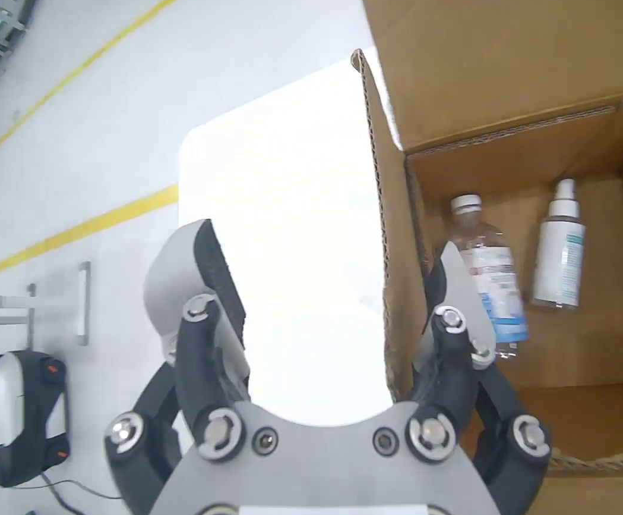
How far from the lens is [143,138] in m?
1.647

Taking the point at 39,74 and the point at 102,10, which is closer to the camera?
the point at 102,10

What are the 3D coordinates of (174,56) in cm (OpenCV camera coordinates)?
(-83.1, -120.6, 162.9)

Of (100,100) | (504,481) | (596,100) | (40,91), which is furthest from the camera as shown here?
(40,91)

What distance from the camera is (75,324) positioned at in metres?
1.710

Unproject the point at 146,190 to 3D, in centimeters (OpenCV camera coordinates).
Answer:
(-91.6, -37.3, 157.9)

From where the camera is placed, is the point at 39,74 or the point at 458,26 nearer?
the point at 458,26

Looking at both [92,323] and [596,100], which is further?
[92,323]

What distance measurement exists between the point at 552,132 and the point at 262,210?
387 millimetres

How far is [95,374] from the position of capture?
1.582 metres

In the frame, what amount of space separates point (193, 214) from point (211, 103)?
3.893 ft

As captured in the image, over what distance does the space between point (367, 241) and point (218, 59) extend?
1.602 metres

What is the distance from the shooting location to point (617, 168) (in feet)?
0.820

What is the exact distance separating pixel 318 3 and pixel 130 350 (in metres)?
1.934

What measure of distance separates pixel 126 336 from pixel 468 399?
1793 millimetres

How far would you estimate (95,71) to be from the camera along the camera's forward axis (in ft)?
6.603

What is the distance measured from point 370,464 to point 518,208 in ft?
1.106

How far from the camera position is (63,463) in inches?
64.32

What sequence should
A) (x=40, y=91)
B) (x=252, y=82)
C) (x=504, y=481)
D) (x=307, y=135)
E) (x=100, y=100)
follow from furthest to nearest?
(x=40, y=91) > (x=100, y=100) > (x=252, y=82) > (x=307, y=135) > (x=504, y=481)

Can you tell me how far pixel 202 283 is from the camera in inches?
3.65

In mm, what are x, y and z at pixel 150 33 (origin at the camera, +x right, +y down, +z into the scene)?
(-1080, -1488, 1775)

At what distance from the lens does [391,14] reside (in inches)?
6.72

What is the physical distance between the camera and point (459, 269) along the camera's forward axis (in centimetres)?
10.5
